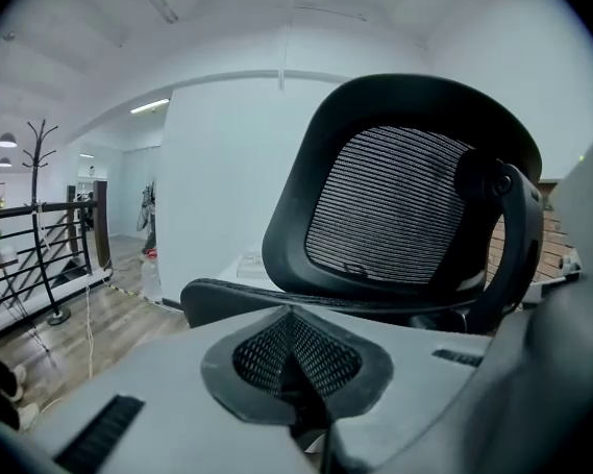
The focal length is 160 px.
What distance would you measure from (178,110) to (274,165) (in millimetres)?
1044

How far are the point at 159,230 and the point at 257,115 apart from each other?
4.212ft

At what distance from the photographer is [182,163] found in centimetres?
102.4

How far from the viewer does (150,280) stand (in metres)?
1.238

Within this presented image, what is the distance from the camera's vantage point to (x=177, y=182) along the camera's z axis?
1054 millimetres

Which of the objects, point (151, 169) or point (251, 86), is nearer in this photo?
point (251, 86)

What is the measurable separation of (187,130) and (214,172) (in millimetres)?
477

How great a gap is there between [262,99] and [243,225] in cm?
99.6

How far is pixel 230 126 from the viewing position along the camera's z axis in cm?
98.3

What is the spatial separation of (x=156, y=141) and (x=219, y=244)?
148.52 inches

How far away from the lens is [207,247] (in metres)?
1.164

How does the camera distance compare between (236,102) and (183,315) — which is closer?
(236,102)

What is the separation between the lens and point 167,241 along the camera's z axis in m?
1.147

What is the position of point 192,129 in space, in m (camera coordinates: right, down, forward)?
(-0.842, -0.873, 0.970)

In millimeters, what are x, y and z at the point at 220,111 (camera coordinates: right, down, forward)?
(-590, -985, 952)

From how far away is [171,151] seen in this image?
996 mm

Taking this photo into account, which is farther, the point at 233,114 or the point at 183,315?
the point at 183,315

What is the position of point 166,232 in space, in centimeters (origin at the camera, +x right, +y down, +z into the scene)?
(-113.8, -2.7, 113.2)

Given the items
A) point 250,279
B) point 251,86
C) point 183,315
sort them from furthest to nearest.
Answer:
point 183,315, point 251,86, point 250,279

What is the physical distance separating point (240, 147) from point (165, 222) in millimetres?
912

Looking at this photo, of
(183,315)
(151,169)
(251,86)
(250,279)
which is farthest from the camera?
(151,169)

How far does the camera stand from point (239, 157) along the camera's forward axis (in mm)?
1036

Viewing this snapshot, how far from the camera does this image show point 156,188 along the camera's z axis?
105.3 cm
